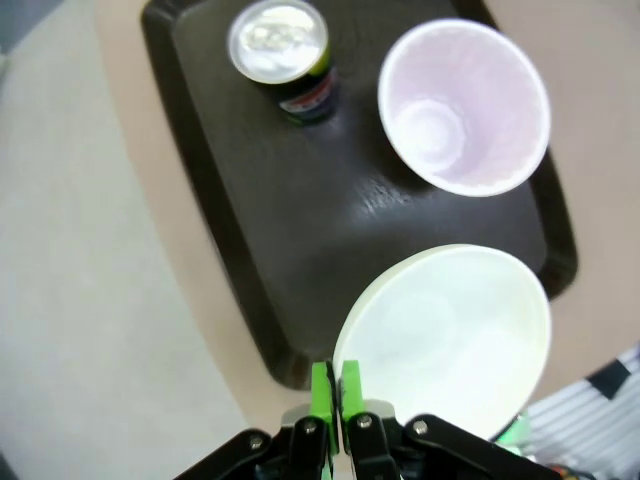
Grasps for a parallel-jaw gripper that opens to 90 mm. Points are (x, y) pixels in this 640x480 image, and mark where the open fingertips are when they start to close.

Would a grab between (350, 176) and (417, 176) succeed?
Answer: No

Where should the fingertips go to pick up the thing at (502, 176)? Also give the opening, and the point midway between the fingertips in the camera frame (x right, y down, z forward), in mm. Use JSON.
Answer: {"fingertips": [[367, 141], [403, 129]], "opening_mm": 23, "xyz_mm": [39, -64, 204]}

